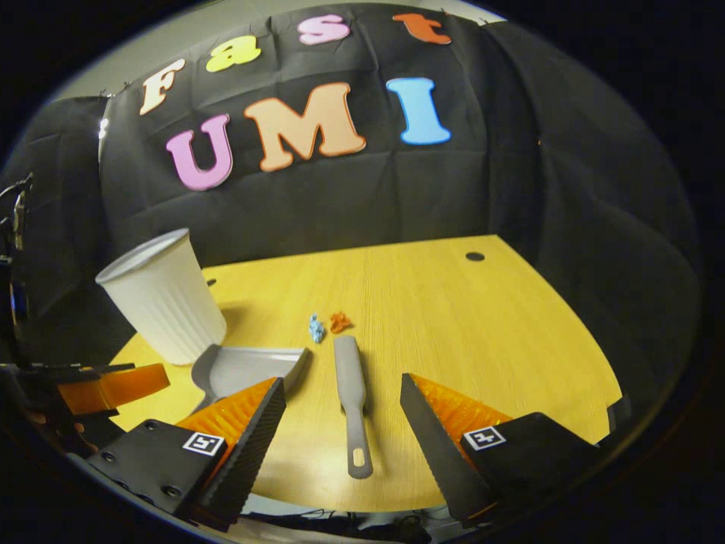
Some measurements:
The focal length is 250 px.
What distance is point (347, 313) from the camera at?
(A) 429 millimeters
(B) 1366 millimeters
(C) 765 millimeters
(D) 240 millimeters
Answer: A
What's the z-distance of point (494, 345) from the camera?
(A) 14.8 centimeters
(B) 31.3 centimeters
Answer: B
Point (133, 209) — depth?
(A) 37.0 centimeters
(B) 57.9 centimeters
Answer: B
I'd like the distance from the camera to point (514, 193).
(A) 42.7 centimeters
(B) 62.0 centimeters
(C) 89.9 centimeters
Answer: B
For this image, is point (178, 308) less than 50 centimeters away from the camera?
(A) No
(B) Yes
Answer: B
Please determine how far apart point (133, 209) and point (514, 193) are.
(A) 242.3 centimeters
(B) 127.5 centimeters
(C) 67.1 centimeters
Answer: B
